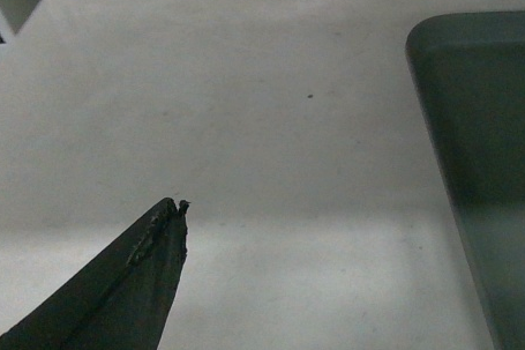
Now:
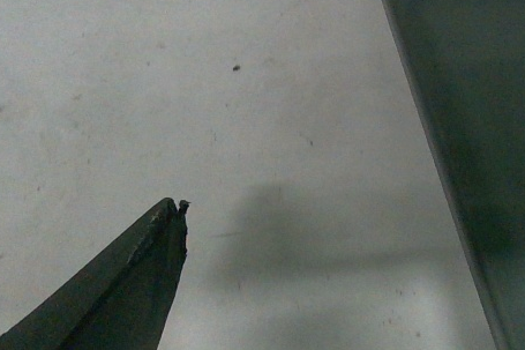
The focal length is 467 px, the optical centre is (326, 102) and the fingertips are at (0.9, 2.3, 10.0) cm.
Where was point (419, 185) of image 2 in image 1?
[427, 170]
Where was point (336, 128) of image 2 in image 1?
[375, 135]
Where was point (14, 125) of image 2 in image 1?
[174, 124]
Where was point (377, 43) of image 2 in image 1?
[403, 84]
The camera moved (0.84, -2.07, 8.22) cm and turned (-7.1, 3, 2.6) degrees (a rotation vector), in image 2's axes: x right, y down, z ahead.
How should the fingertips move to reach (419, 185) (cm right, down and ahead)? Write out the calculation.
In image 1: (427, 170)
Lens distortion: small
Corrected for the turn = (427, 170) rotated by (7.1, -3, -2.6) degrees = (402, 107)
Shift in y = 107 - 185 = -78 px
Pixels from centre = 107 - 102 = 5 px
Depth = (focal length * move down - pixels from centre * move ahead) / shift = (467 * (-2.07) - 5 * 8.22) / (-78) = (-966.69 - 41.1) / (-78) = -1007.79 / (-78) = 12.9 cm
Right of the camera = (x - centre x) * depth / focal length = (419 - 326) * 12.9 / 467 = 2.6 cm
Down from the camera = (y - centre y) * depth / focal length = (185 - 102) * 12.9 / 467 = 2.3 cm
Offset = (right, down, depth) - fingertips = (2.6, 2.3, 12.9) - (0.9, 2.3, 10.0) = (1.7, 0.0, 2.9) cm
Between the fingers? no
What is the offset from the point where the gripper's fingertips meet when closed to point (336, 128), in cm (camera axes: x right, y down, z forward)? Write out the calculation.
In image 1: (375, 135)
Lens distortion: small
Corrected for the turn = (375, 135) rotated by (7.1, -3, -2.6) degrees = (350, 75)
Shift in y = 75 - 128 = -53 px
Pixels from centre = 75 - 102 = -27 px
Depth = (focal length * move down - pixels from centre * move ahead) / shift = (467 * (-2.07) - (-27) * 8.22) / (-53) = (-966.69 - (-221.94)) / (-53) = -744.75 / (-53) = 14.1 cm
Right of the camera = (x - centre x) * depth / focal length = (336 - 326) * 14.1 / 467 = 0.3 cm
Down from the camera = (y - centre y) * depth / focal length = (128 - 102) * 14.1 / 467 = 0.8 cm
Offset = (right, down, depth) - fingertips = (0.3, 0.8, 14.1) - (0.9, 2.3, 10.0) = (-0.6, -1.5, 4.1) cm
Between the fingers? no
